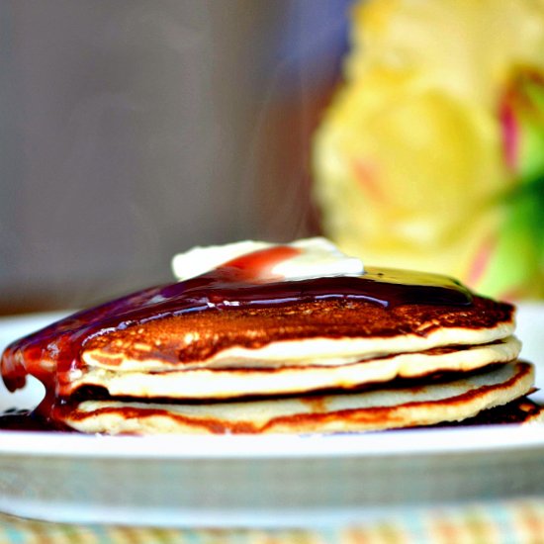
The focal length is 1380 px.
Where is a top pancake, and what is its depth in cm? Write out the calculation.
Location: (295, 334)
Opposite edges: (81, 352), (511, 319)
Span in pixels = sqrt((511 - 81)^2 + (352 - 319)^2) = 431 px
Real span ≈ 10.4 cm
Depth = focal length * real span / span in pixels = 1380 * 10.4 / 431 = 33.3 cm
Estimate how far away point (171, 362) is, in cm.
32.9
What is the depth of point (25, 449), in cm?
29.9
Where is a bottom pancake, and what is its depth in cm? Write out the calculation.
Location: (312, 408)
Opposite edges: (70, 424), (529, 389)
Span in pixels = sqrt((529 - 70)^2 + (424 - 389)^2) = 460 px
Real span ≈ 10.9 cm
Depth = focal length * real span / span in pixels = 1380 * 10.9 / 460 = 32.7 cm
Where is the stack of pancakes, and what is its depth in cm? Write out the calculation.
Location: (303, 368)
Opposite edges: (73, 384), (528, 364)
Span in pixels = sqrt((528 - 73)^2 + (384 - 364)^2) = 455 px
Real span ≈ 10.9 cm
Depth = focal length * real span / span in pixels = 1380 * 10.9 / 455 = 33.1 cm
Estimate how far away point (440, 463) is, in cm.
29.3
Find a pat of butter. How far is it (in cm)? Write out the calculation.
Location: (287, 268)
Opposite edges: (172, 260), (360, 260)
Span in pixels = 360 - 172 = 188 px
Real span ≈ 5.1 cm
Depth = focal length * real span / span in pixels = 1380 * 5.1 / 188 = 37.4 cm
